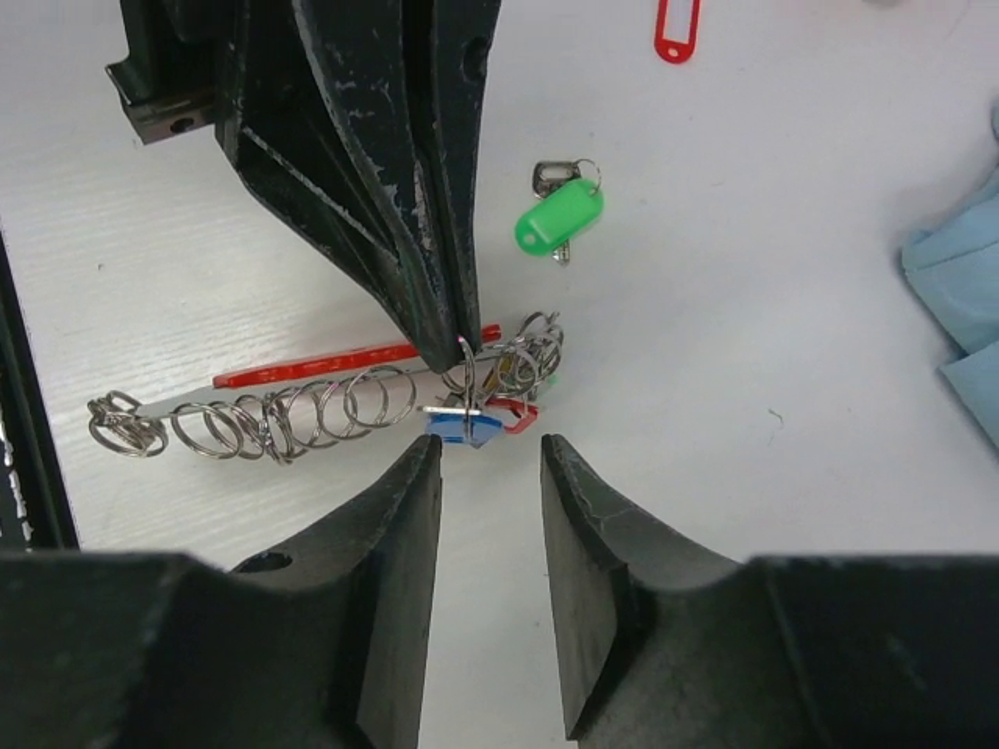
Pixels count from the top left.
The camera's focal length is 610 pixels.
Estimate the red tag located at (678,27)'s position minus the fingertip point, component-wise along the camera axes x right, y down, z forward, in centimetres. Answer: (9.8, -20.5, 17.6)
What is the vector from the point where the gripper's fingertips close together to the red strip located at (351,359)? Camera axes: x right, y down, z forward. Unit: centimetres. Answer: (-6.2, -2.4, 11.5)
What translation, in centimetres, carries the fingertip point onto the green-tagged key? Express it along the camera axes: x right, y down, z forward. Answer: (3.7, -9.7, 13.8)
